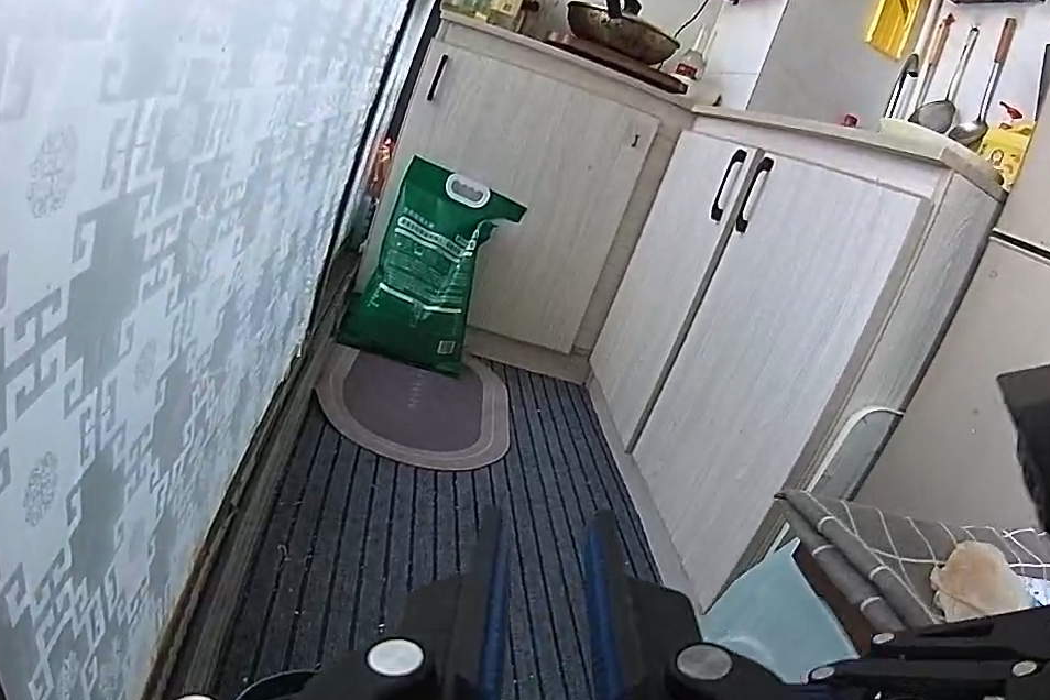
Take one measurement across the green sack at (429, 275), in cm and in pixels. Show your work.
Actual size ~ 40.6 cm
Opposite edges: (396, 358), (468, 180)
Apparent size = sqrt((468 - 396)**2 + (358 - 180)**2) = 192 px
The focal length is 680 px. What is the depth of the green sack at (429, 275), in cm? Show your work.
Distance = focal length * actual size / apparent size = 680 * 40.6 / 192 = 143.8 cm
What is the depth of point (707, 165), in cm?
124.4
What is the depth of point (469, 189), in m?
1.403
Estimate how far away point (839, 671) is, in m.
0.175
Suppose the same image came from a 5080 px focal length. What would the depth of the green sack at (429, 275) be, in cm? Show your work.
Distance = focal length * actual size / apparent size = 5080 * 40.6 / 192 = 1074.2 cm
